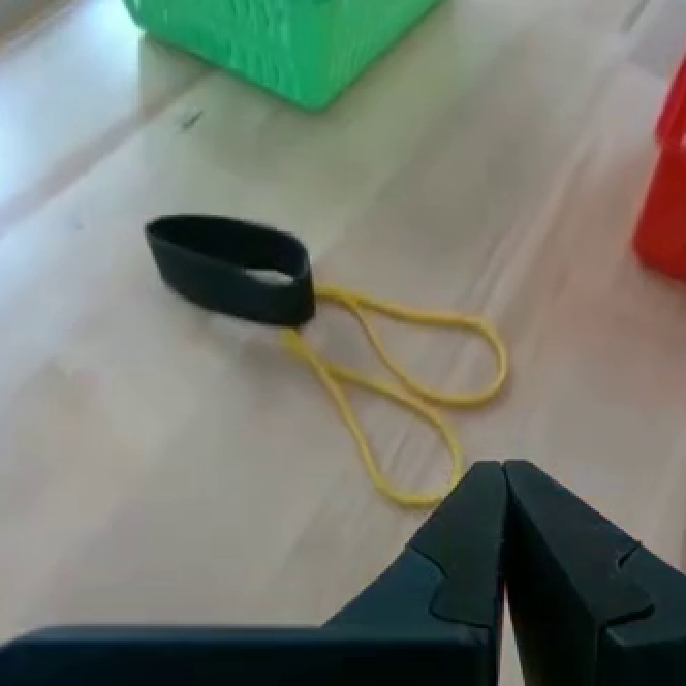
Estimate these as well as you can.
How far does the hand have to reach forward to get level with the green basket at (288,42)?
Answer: ~0.160 m
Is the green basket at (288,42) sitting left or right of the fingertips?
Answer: left
